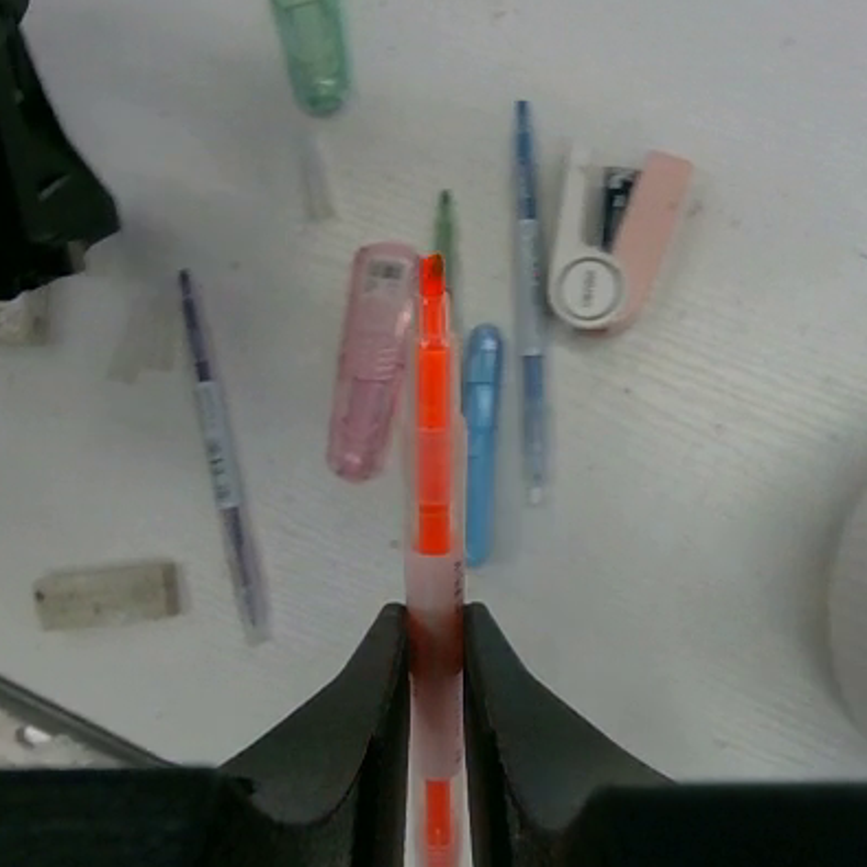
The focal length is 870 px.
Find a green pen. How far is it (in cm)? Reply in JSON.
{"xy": [323, 69], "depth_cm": 31.3}
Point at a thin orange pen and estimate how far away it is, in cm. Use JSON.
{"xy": [435, 415], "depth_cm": 13.2}
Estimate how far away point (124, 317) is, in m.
0.34
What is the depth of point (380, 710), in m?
0.10
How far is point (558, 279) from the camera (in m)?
0.29
